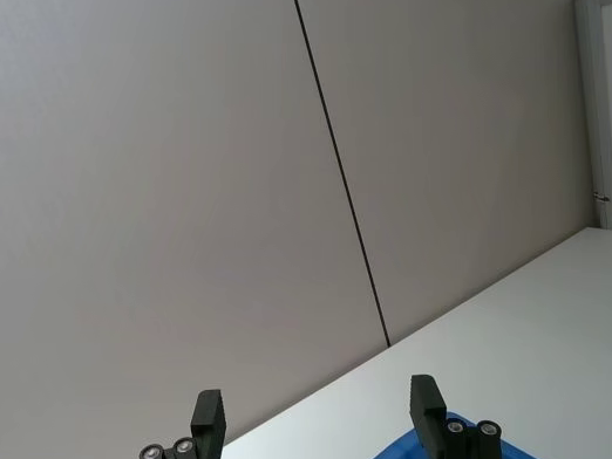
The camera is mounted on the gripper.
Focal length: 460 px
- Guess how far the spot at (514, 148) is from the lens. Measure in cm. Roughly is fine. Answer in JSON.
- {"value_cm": 68}
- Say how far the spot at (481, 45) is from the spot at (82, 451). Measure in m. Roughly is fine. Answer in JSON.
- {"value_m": 0.68}
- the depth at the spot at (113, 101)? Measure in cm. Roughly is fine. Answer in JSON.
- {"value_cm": 43}
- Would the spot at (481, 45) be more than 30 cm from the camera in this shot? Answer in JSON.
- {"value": true}
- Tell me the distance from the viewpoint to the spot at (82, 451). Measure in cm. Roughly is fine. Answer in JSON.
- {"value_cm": 46}
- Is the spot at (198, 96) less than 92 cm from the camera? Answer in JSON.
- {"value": true}
